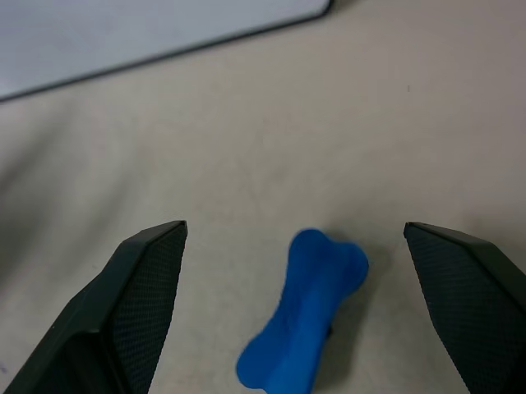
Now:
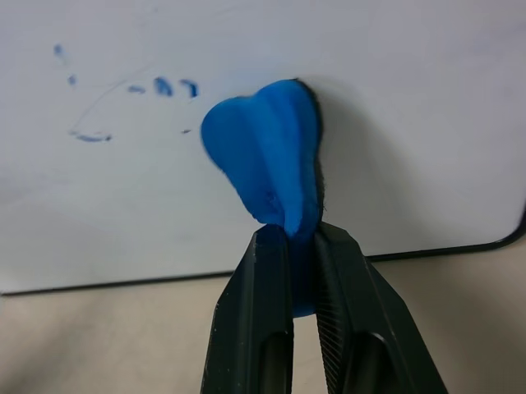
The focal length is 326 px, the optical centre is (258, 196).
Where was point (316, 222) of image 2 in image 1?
on the gripper
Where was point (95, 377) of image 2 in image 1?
[73, 151]
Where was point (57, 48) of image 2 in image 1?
out of view
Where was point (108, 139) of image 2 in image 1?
out of view
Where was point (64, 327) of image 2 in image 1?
[43, 127]
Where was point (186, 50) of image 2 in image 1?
out of view
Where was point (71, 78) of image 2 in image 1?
out of view
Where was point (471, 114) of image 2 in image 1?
out of view
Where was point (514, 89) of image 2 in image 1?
out of view
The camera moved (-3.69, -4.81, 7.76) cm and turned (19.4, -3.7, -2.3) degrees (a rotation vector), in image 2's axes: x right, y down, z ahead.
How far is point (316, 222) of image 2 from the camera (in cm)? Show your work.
In image 1: it moves with the camera, so can't triangulate
Estimated depth ≈ 9.0 cm
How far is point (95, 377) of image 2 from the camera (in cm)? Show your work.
In image 1: (73, 151)
Lens distortion: small
Without the rotation = (73, 151) rotated by (-19.4, 3.7, 2.3) degrees = (98, 255)
Disparity in y = 255 - 377 = -122 px
Pixels from centre = 255 - 196 = 59 px
Depth = (focal length * move down - pixels from centre * move ahead) / disparity = (326 * (-4.81) - 59 * 7.76) / (-122) = (-1568.06 - 457.84) / (-122) = -2025.9 / (-122) = 16.6 cm
